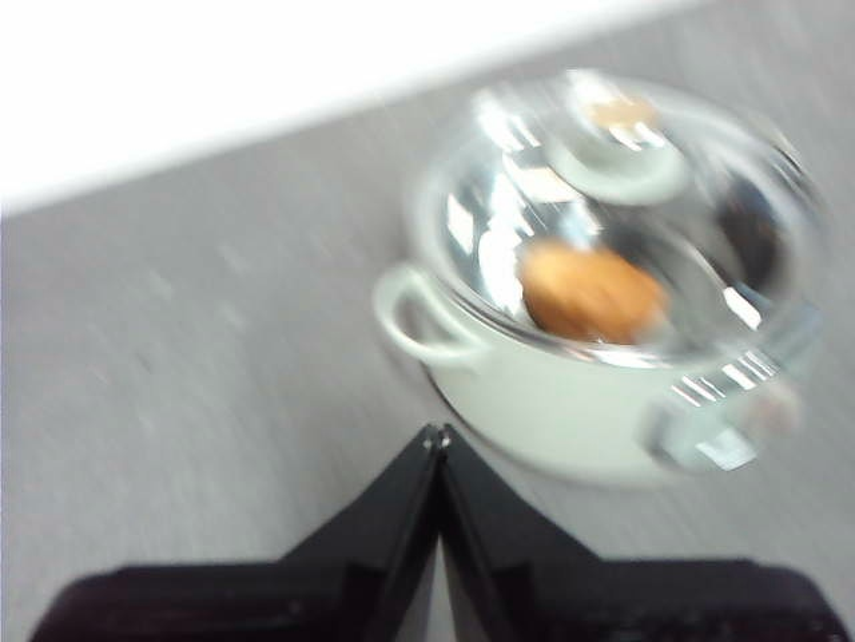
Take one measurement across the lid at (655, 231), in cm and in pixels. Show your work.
Physical size ≈ 23.3 cm
Opposite edges: (427, 171), (811, 272)
Size in pixels = sqrt((811 - 427)^2 + (272 - 171)^2) = 397 px
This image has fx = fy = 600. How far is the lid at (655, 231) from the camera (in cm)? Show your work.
Distance = focal length * physical size / size in pixels = 600 * 23.3 / 397 = 35.2 cm
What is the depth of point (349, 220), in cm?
60.7
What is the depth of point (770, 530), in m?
0.37
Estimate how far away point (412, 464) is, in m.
0.11
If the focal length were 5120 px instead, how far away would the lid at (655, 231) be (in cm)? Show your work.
Distance = focal length * physical size / size in pixels = 5120 * 23.3 / 397 = 300.5 cm
